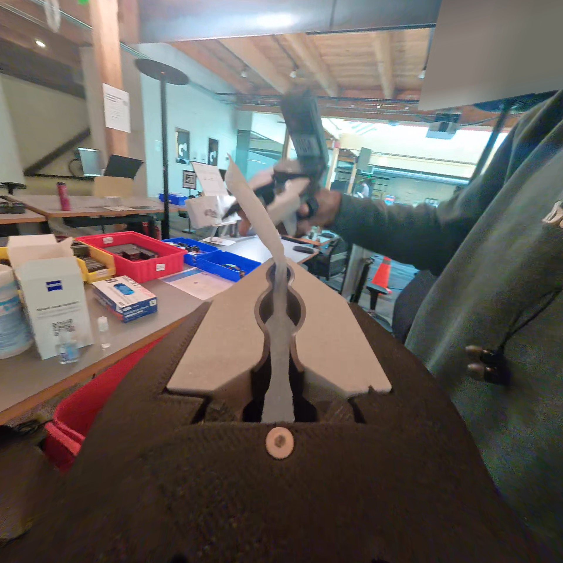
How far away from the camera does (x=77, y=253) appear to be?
0.970 metres

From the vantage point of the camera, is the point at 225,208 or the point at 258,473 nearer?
the point at 258,473

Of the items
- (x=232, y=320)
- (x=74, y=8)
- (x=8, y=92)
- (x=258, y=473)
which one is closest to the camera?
(x=258, y=473)

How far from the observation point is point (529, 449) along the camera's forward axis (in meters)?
0.169

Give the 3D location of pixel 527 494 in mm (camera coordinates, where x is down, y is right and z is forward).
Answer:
(149, 172, 166)

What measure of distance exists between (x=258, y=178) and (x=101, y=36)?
390.2 centimetres

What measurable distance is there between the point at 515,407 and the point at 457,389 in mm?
52

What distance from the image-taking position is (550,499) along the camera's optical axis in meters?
0.154

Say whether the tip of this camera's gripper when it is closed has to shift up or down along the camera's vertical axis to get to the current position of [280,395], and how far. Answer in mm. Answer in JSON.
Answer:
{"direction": "down", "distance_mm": 93}

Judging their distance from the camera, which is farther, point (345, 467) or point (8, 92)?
point (8, 92)

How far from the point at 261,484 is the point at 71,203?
9.863 ft

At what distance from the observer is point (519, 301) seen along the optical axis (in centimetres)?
20.1

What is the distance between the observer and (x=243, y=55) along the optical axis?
440.3 centimetres

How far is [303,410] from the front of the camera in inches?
7.12

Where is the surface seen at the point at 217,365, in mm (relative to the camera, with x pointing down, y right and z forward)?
(25, -19, 71)

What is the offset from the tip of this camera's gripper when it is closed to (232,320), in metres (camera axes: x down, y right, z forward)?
(0.029, -0.018, -0.065)

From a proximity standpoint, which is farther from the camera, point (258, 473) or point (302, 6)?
point (302, 6)

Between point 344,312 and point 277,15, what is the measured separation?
113.66 inches

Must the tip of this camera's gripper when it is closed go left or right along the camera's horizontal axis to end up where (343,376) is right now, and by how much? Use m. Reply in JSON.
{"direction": "right", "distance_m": 0.018}

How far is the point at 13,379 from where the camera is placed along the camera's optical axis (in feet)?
1.706

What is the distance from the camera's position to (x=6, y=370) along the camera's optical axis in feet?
1.761

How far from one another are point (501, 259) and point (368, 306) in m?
2.711

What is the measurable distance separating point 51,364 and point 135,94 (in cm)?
643.6

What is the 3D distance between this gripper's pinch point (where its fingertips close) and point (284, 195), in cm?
15.8

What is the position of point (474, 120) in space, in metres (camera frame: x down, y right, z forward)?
(-3.291, 3.964, 4.842)

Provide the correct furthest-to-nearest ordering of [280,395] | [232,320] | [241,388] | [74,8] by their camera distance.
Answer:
[74,8] → [280,395] → [232,320] → [241,388]

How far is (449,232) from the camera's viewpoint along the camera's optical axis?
0.391 meters
